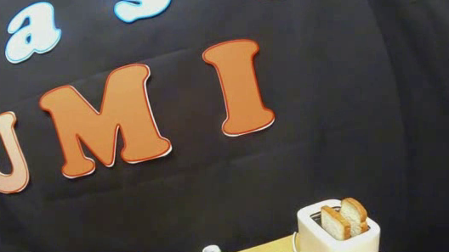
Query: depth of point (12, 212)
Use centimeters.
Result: 76.0 centimetres
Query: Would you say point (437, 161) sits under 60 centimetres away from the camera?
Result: No
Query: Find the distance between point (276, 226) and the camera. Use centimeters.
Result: 87.3 centimetres
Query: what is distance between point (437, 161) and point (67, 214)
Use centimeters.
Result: 128.6 centimetres
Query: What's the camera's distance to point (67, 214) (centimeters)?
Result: 78.3 centimetres
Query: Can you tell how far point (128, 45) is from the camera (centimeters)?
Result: 77.5 centimetres
